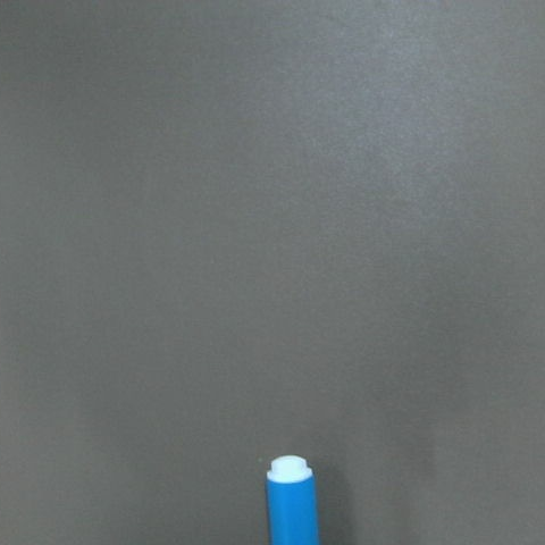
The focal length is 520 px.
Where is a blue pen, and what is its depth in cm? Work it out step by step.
Location: (290, 479)
Endpoints: (268, 502), (315, 499)
Size in pixels = sqrt((315 - 268)**2 + (502 - 499)**2) = 47 px
Physical size ~ 1.4 cm
Distance from the camera = focal length * physical size / size in pixels = 520 * 1.4 / 47 = 15.5 cm
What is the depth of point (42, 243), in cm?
18.5
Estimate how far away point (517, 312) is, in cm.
17.6
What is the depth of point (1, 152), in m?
0.190
